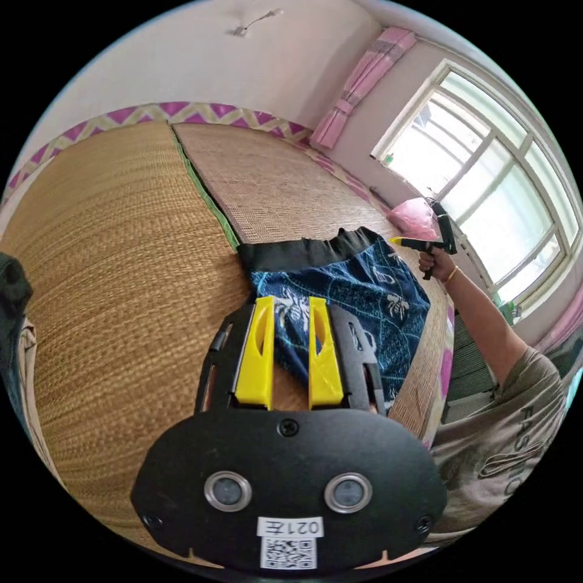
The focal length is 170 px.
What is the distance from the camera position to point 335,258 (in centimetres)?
51.0

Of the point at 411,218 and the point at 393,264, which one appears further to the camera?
the point at 411,218

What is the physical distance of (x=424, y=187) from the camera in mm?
1529

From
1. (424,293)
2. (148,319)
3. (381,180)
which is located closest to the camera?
(148,319)

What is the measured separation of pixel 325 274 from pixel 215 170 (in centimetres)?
61.4

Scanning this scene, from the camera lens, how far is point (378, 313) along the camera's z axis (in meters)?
0.46

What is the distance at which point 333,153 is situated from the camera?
1947 mm

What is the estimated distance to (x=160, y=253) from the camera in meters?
0.27

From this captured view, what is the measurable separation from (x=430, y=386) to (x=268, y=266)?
0.67 metres

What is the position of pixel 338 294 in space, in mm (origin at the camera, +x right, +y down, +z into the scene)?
(108, -7, 424)

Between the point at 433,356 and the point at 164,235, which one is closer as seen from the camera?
the point at 164,235

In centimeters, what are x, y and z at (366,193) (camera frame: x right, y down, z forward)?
(74.8, -109.7, 152.4)

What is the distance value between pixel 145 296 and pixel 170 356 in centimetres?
11.4

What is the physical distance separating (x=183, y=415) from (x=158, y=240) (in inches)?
13.02

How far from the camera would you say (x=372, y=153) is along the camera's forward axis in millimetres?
1630

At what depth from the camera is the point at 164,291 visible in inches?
9.57

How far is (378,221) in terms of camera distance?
104.3 centimetres

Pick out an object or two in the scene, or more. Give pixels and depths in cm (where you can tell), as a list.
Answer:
- pink plastic bag (413,215): 114.8 cm
- woven straw mat (121,255)
- large window (485,182)
- black hem band (316,252)
